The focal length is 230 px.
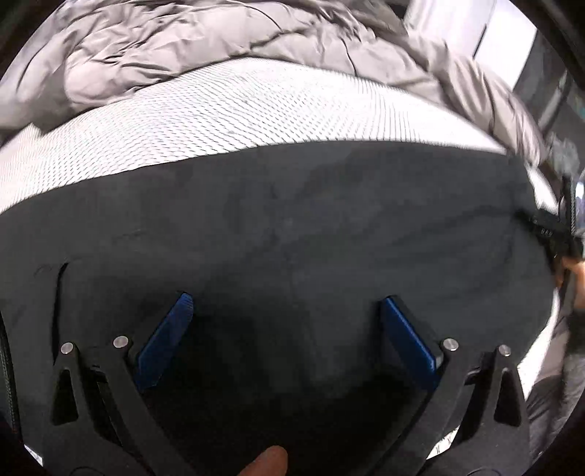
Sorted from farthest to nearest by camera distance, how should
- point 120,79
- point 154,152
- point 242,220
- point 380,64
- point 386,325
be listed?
point 380,64, point 120,79, point 154,152, point 242,220, point 386,325

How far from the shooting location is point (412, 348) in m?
0.076

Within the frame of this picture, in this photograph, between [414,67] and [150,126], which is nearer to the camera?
[150,126]

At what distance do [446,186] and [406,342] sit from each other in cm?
19.4

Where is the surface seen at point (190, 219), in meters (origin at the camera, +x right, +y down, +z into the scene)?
(-0.064, -0.010, 0.144)

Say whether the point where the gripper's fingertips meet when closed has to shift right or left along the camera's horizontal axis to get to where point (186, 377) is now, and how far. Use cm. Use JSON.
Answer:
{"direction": "left", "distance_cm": 5.2}

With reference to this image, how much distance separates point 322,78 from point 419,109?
234 millimetres

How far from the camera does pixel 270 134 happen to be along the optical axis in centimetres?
22.9

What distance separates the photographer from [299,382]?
0.099m

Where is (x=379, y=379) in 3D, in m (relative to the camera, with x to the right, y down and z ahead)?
(0.052, 0.080, 0.099)

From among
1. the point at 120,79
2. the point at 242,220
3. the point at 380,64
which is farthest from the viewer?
the point at 380,64

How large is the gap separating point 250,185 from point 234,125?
11.7 cm

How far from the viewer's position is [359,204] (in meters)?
0.164

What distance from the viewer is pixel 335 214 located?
157mm

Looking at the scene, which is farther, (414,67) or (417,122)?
(414,67)

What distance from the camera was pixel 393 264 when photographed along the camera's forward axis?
13.9 centimetres

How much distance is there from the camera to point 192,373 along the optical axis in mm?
96

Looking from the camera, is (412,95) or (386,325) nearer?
(386,325)

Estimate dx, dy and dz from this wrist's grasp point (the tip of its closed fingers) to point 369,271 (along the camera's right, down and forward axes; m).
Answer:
(0.053, -0.011, 0.004)

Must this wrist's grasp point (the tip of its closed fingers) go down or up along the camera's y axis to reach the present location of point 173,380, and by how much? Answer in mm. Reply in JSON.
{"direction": "down", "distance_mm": 43}

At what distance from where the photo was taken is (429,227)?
16.0 centimetres

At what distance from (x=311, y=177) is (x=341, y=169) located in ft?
0.100

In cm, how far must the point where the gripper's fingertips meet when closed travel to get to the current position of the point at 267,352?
3.7

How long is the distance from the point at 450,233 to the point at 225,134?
0.789ft

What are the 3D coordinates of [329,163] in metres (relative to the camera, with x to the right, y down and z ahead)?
(0.038, -0.060, 0.187)

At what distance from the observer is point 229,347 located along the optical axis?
0.105 metres
